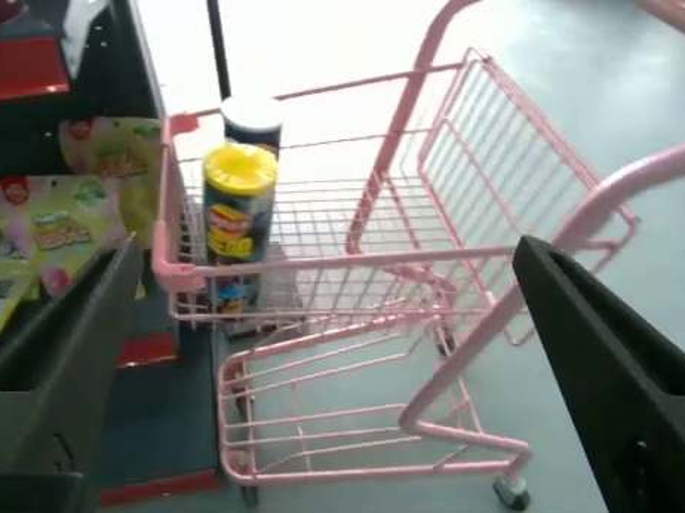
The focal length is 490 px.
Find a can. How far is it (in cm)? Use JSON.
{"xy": [249, 111], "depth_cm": 51.5}
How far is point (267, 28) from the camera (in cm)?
264.9
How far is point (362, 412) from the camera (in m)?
1.143
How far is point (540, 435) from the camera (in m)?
1.148
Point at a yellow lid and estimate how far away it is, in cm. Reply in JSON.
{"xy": [239, 163], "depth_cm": 44.3}
